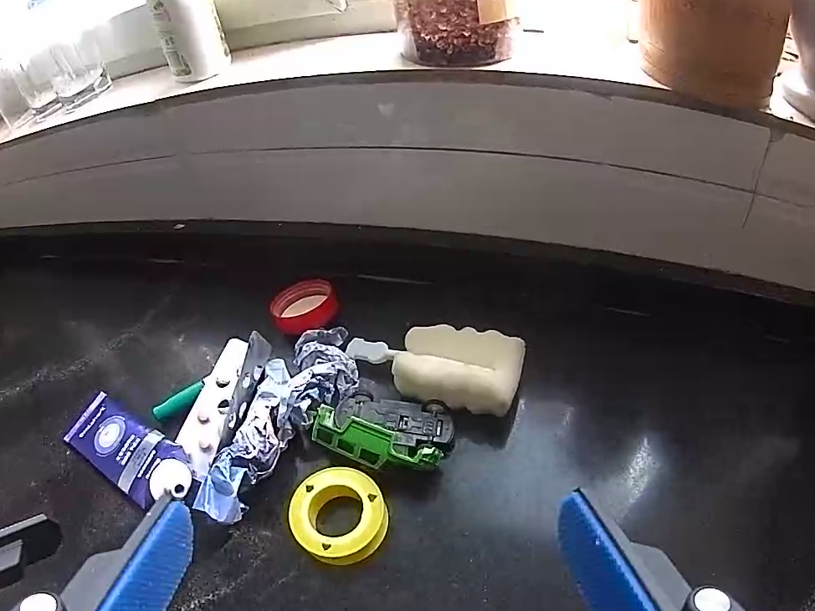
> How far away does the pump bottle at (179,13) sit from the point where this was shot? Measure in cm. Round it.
approx. 30 cm
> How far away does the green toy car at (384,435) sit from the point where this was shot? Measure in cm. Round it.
approx. 29 cm
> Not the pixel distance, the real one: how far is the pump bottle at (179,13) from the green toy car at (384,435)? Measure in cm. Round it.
approx. 34 cm
